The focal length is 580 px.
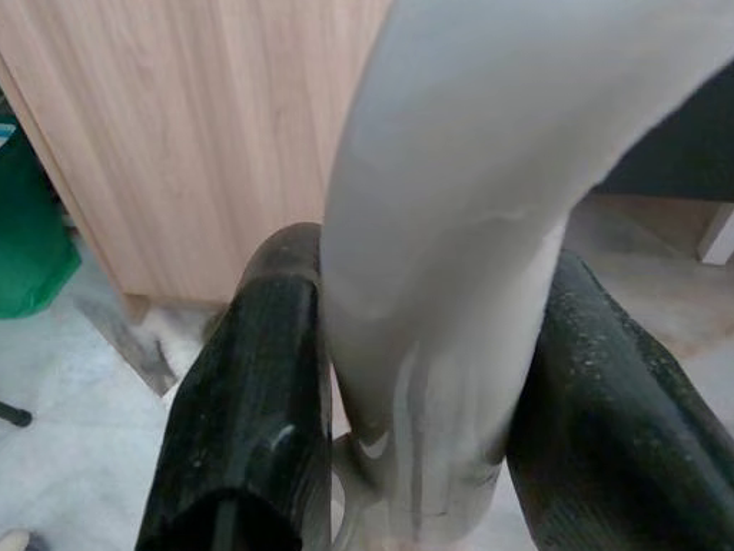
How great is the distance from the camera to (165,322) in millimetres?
958

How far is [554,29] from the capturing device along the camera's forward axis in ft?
0.187

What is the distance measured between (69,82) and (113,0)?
0.124 m

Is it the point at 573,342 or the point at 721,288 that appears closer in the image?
the point at 573,342

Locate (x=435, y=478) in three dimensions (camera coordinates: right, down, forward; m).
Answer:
(0.009, 0.026, 0.076)

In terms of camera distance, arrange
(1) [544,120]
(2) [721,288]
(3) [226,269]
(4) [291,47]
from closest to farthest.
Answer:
1. (1) [544,120]
2. (4) [291,47]
3. (3) [226,269]
4. (2) [721,288]

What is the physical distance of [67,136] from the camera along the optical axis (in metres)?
0.672

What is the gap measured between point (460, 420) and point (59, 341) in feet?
3.336

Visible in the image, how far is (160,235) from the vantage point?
2.564 feet

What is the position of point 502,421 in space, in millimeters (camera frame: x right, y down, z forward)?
(16, 17, 70)

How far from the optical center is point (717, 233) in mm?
969

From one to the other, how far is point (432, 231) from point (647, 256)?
1072 millimetres

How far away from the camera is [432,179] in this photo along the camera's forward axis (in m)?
0.067

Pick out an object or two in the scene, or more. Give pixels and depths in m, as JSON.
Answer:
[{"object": "grey dustpan handle", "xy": [480, 216], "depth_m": 0.069}]

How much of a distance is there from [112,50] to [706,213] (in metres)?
1.027

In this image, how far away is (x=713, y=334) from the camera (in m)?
0.925

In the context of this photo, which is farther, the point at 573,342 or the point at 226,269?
the point at 226,269

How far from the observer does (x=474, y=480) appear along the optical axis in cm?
7.8
